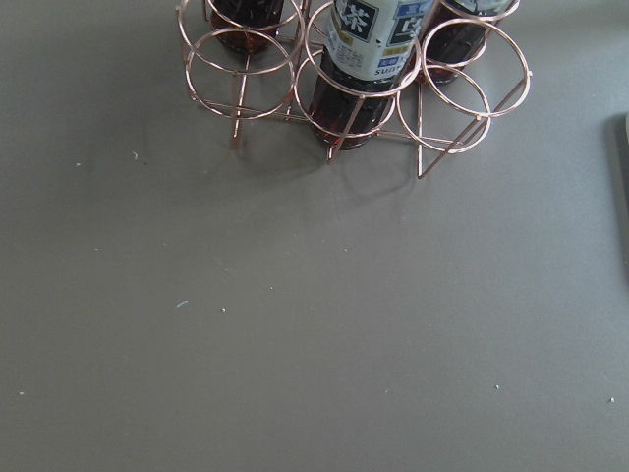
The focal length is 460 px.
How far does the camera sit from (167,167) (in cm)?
39.7

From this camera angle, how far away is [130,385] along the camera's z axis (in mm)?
345

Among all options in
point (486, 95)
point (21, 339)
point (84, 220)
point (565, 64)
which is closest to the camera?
point (21, 339)

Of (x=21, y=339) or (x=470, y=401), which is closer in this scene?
(x=21, y=339)

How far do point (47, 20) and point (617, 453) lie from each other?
64.1cm

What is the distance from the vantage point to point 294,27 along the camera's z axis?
1.505ft

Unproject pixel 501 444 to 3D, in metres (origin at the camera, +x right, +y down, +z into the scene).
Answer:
(0.156, 0.173, 0.382)

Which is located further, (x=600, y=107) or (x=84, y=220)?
(x=600, y=107)

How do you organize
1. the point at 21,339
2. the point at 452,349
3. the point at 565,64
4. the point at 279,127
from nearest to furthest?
the point at 21,339
the point at 452,349
the point at 279,127
the point at 565,64

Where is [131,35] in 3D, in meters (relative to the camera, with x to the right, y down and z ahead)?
(-0.171, -0.189, 0.426)

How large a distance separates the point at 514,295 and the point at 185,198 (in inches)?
12.19

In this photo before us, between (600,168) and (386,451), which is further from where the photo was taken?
(600,168)

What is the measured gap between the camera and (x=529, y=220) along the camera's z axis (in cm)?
44.8

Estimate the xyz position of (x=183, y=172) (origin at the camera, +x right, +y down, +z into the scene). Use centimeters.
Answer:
(-11.5, -5.8, 39.8)

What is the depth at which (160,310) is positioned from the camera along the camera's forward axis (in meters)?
0.363

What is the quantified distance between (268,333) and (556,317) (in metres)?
0.267

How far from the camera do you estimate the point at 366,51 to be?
0.994 feet

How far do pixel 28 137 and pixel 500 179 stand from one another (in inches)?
17.00

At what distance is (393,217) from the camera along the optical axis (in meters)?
0.422

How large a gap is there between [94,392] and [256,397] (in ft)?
0.391

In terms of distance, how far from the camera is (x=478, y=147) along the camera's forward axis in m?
0.461

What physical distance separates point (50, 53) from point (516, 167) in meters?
0.453

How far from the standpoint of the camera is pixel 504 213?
0.445 metres
